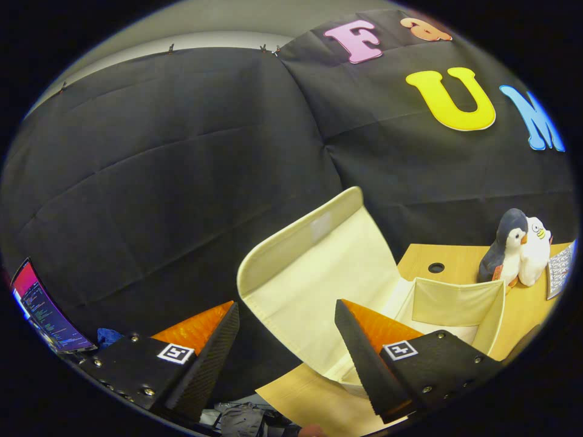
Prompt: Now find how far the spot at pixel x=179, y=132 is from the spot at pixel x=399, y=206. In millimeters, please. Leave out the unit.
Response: 897

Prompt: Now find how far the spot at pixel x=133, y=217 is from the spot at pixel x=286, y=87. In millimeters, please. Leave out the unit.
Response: 888

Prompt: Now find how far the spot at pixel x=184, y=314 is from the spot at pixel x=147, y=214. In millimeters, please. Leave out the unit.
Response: 387

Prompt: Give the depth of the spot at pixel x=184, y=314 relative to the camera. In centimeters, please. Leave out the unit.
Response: 51.5

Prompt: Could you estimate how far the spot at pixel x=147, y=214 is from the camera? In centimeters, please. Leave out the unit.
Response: 47.5

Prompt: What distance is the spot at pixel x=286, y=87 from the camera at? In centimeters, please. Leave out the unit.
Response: 75.3

